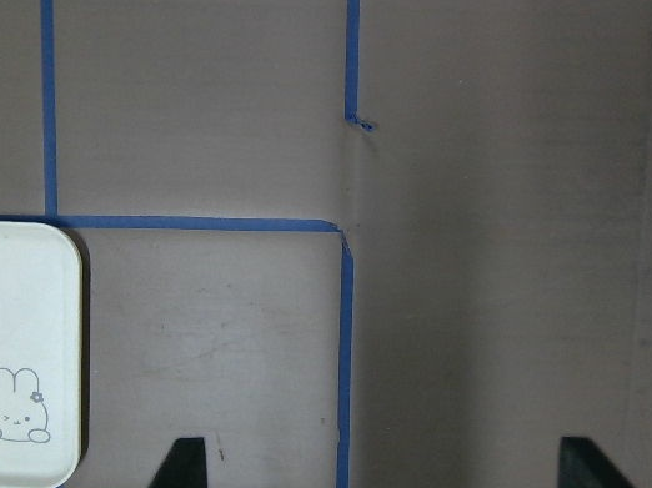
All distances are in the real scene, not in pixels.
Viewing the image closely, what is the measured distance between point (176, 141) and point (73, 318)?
168mm

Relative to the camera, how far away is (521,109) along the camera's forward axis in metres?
0.457

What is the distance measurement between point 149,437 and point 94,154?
0.783ft

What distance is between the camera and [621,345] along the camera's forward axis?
1.552 feet

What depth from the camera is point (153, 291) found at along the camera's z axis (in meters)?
0.480

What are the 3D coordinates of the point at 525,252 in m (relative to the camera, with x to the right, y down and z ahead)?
(0.162, 0.007, 0.468)

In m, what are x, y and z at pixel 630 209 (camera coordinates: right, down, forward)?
(0.246, -0.028, 0.462)

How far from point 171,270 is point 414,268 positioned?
19.8 cm

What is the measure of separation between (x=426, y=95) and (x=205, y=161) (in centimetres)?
18.4

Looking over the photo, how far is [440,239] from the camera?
46.9cm

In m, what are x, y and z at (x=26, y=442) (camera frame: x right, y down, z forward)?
(-0.251, 0.167, 0.493)

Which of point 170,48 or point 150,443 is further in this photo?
point 150,443

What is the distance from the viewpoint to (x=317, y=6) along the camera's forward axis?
1.489 ft

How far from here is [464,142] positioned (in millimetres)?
461

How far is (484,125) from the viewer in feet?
1.505

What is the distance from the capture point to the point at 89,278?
1.575 feet

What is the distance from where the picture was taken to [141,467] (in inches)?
19.46

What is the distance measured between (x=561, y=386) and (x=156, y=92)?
408 mm

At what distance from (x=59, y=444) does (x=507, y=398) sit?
377 mm

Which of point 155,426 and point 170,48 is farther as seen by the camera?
point 155,426
